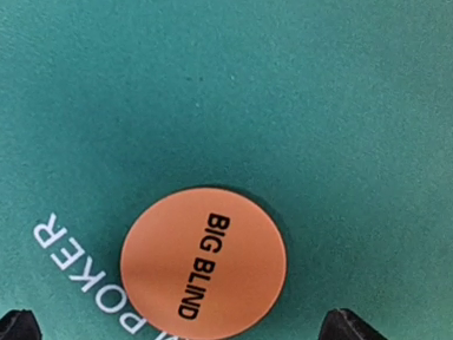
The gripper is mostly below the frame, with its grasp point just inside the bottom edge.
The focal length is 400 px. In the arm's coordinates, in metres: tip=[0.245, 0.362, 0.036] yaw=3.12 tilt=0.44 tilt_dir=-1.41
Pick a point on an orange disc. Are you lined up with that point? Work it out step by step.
Orange disc: at (203, 262)
Spot straight below the gripper: (185, 307)
Error right in the picture ≈ 0.006 m
Error up in the picture ≈ 0.014 m
Picture right, in the arm's axes = (cos(yaw), sin(yaw)) = (cos(3.12), sin(3.12)) = (-1.000, 0.022)
Picture up, in the arm's axes = (-sin(yaw), cos(yaw)) = (-0.022, -1.000)
Move = error right × picture right + error up × picture up = 0.006 × (-1.000, 0.022) + 0.014 × (-0.022, -1.000) = (-0.006, -0.014) m
Goal = tip + move = (0.245, 0.362) + (-0.006, -0.014) = (0.239, 0.348) m
Distance to move = √((-0.006)² + (-0.014)²) = 0.015 m
Lined up (within 0.02 m)? 0.015 < 0.02, so yes
